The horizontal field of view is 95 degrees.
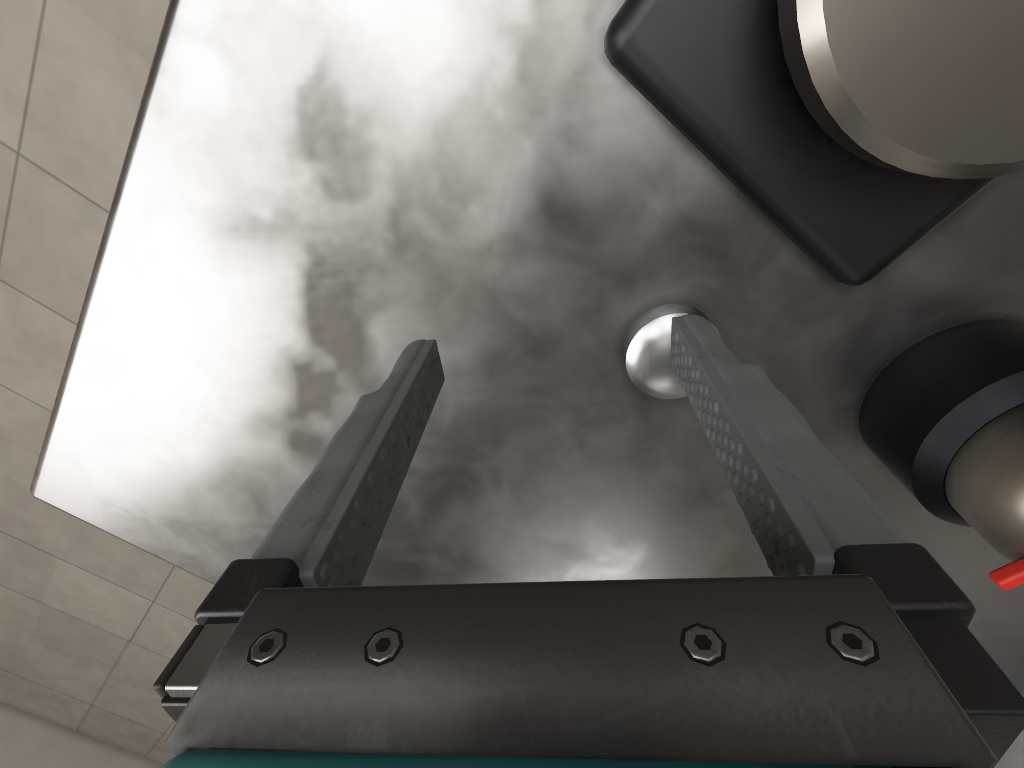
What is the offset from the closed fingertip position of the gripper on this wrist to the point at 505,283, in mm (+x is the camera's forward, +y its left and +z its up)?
(133, 18, 52)

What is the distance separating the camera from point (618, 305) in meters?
0.30

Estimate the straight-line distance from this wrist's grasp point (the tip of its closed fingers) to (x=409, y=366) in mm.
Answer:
50

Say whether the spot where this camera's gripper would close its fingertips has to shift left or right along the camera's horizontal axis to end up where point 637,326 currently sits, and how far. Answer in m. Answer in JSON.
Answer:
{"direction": "right", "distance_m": 0.064}

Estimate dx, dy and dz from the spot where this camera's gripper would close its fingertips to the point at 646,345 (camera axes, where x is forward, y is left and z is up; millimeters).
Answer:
(121, -68, 11)

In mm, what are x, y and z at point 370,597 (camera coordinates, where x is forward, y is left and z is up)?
(63, 19, -29)

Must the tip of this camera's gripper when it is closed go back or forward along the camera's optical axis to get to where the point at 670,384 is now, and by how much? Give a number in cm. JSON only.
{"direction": "forward", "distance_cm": 13.2}

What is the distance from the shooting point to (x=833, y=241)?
10.00 inches

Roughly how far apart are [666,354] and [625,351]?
0.03 metres

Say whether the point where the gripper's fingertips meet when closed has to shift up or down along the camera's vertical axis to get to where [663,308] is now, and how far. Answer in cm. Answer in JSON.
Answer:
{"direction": "up", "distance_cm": 3.5}

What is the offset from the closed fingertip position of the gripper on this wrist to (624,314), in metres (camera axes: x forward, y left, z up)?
(0.137, -0.058, 0.033)

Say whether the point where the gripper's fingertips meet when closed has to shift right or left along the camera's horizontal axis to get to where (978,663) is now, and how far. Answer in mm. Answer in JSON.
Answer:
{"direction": "right", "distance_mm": 41}

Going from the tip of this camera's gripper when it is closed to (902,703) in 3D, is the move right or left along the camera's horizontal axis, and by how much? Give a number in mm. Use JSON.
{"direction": "right", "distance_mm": 23}

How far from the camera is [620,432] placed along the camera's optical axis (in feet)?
1.14

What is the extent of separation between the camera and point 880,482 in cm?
35.2

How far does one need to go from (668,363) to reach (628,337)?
0.03m

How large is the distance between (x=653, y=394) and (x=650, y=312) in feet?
0.17

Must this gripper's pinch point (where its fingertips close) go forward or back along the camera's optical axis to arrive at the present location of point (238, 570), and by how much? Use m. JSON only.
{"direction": "back", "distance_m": 0.087}

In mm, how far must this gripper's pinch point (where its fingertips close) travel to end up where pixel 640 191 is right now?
152

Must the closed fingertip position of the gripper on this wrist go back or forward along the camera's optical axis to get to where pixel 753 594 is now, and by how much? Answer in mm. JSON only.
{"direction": "back", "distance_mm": 111}
